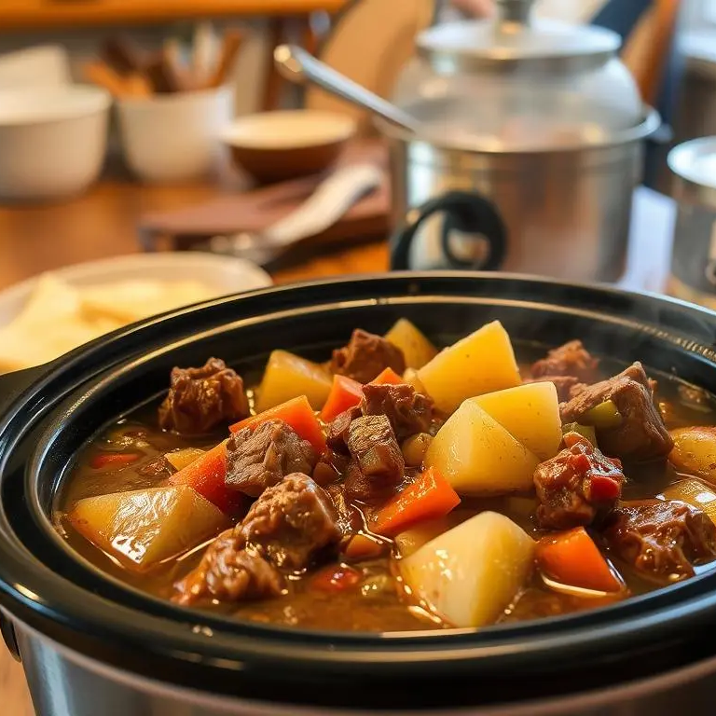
Can you estimate how long the beige ceramic bowl @ x=287, y=143 is?
a) 79 mm
b) 343 mm
c) 129 mm
d) 210 mm
c)
How far from the camera would you say the beige ceramic bowl @ x=287, y=143 is?
a) 1487 mm
b) 3002 mm
c) 365 mm
d) 737 mm
a)
Tell me the distance from the viewpoint to the white plate @ x=98, y=274.
a) 549 mm
b) 2518 mm
c) 1176 mm
c)
